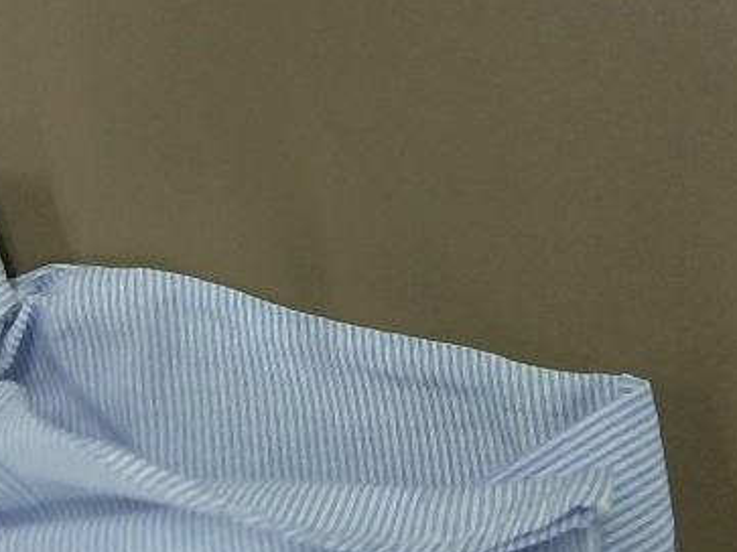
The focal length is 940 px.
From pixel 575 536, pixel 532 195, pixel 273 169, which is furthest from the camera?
pixel 273 169

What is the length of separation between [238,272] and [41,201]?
2.66 inches

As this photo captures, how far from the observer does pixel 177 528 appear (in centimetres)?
25.0

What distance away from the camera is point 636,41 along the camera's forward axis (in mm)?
233

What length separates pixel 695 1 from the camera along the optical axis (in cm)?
22.8

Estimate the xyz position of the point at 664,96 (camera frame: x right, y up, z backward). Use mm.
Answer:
(75, 45, -231)

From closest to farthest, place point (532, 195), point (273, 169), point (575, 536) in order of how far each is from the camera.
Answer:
point (575, 536), point (532, 195), point (273, 169)

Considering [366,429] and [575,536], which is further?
[366,429]

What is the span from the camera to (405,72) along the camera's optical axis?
0.251 metres

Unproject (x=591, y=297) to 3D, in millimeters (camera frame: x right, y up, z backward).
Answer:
(57, -5, -238)

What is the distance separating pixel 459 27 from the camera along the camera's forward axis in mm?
246

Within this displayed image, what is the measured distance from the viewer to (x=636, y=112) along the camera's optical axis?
233mm

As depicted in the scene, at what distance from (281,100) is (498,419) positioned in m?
0.105

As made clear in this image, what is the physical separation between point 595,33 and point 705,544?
131 millimetres

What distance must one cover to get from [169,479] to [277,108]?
4.07 inches

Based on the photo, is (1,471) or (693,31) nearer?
(693,31)

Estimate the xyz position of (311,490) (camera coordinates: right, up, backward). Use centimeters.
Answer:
(-1.4, -5.3, -23.7)

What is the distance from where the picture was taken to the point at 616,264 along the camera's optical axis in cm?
23.6

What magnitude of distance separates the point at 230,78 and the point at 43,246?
0.077 metres

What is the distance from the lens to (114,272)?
0.905 ft

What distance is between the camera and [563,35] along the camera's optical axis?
23.8 cm

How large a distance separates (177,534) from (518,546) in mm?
90

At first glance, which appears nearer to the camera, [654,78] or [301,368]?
[654,78]
